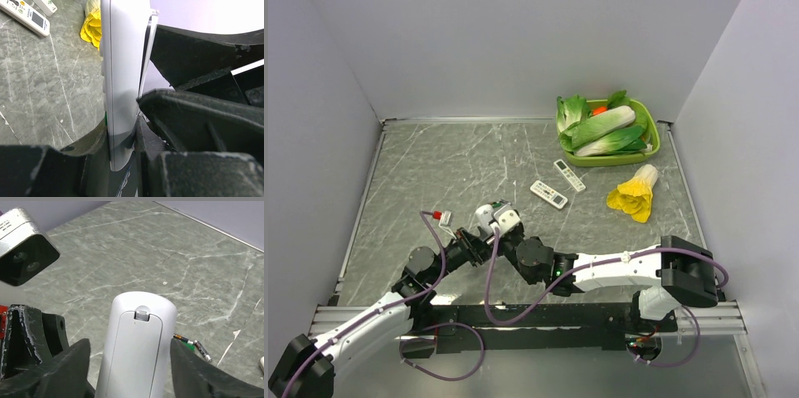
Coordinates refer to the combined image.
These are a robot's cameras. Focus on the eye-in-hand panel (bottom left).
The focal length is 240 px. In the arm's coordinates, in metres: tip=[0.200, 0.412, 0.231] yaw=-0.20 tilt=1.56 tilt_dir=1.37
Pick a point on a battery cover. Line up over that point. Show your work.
Battery cover: pixel (130, 358)
Where the gripper would land: (128, 344)
Error right in the image ≈ 0.001 m
Error up in the image ≈ -0.007 m
Image right, in the arm's axes = (cos(yaw), sin(yaw)) = (cos(-0.20), sin(-0.20)) = (0.980, -0.199)
Image up, in the arm's axes = (-sin(yaw), cos(yaw)) = (0.199, 0.980)
Move = error right × image right + error up × image up = 0.001 × (0.980, -0.199) + (-0.007) × (0.199, 0.980) = (0.000, -0.007) m
Goal = tip + move = (0.200, 0.412) + (0.000, -0.007) = (0.200, 0.405) m
Length of the move = √(0.000² + (-0.007)²) = 0.007 m
Lined up to begin with (within 0.02 m)? 0.007 < 0.02, so yes
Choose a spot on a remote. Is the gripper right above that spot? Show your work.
Remote: pixel (136, 370)
Where the gripper would land: (128, 344)
Error right in the image ≈ 0.006 m
Error up in the image ≈ -0.013 m
Image right, in the arm's axes = (cos(yaw), sin(yaw)) = (cos(-0.20), sin(-0.20)) = (0.980, -0.199)
Image up, in the arm's axes = (-sin(yaw), cos(yaw)) = (0.199, 0.980)
Move = error right × image right + error up × image up = 0.006 × (0.980, -0.199) + (-0.013) × (0.199, 0.980) = (0.003, -0.014) m
Goal = tip + move = (0.200, 0.412) + (0.003, -0.014) = (0.203, 0.398) m
Length of the move = √(0.003² + (-0.014)²) = 0.014 m
Lined up (within 0.02 m)? 0.014 < 0.02, so yes
